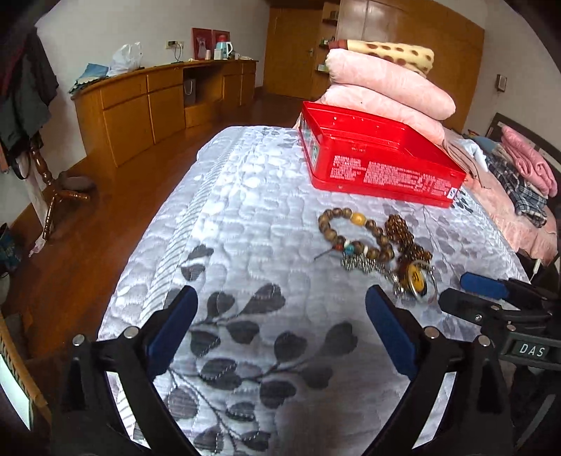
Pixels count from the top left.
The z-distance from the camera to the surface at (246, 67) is 203.0 centimeters.
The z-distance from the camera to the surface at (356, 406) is 9.6 centimeters.
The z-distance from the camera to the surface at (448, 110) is 66.1 centimeters.
